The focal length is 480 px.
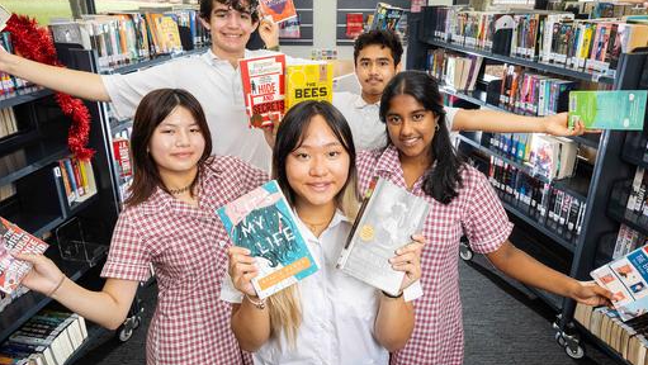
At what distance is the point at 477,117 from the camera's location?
2.20 m

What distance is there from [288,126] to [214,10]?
1.19m

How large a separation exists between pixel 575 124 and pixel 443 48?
3.02 metres

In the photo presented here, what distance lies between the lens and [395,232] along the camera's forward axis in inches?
45.9

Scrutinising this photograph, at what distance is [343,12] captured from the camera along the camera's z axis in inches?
258

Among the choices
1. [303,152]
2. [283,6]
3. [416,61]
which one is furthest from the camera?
[416,61]

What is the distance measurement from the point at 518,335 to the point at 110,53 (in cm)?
338

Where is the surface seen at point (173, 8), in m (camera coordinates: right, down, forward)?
(-1.61, -1.85, 5.09)

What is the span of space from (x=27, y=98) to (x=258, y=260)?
201 cm

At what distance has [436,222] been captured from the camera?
5.36ft

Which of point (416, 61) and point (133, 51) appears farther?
point (416, 61)

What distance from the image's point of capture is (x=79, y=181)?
2.98 metres

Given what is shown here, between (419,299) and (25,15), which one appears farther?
(25,15)

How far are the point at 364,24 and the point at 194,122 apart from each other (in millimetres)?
5428

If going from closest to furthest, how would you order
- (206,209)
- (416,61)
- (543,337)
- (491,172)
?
(206,209)
(543,337)
(491,172)
(416,61)

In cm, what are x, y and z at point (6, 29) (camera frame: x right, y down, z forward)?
(-163, -79, 244)

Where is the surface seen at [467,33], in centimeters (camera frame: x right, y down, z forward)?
(123, -128, 419)

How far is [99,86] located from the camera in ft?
7.14

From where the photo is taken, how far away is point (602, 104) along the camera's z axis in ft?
6.23

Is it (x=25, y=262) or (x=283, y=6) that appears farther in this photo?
(x=283, y=6)

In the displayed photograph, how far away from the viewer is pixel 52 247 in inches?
122

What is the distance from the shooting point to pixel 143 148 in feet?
5.02

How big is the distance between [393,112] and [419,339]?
0.82 m
